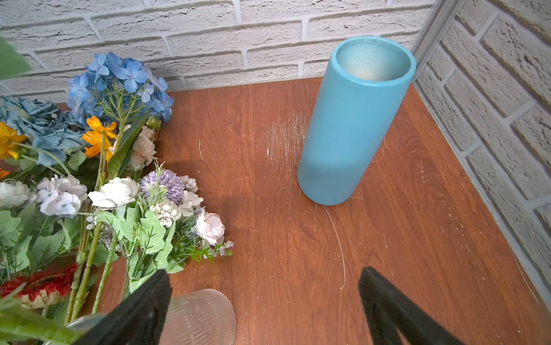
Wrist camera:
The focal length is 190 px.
Query: In 'from the camera, the white bloom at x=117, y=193 is on the ___ of the teal cylinder vase', which option is incorrect, right or left?
Result: Right
Query: Going to the white bloom and then back again, does the gripper move rightward first, in the camera's view?
Result: No
Query: If you read the image row by row starting at the top edge, which of the white bloom or the teal cylinder vase comes up first?
Result: The teal cylinder vase
Query: Would a small leftward step of the gripper, as seen by the wrist camera, shrink its side-to-side gap to the teal cylinder vase?
Result: No
Query: Were the photo printed and hung upside down on a wall, which of the white bloom or the teal cylinder vase would be seen nearer the floor?
Result: The teal cylinder vase
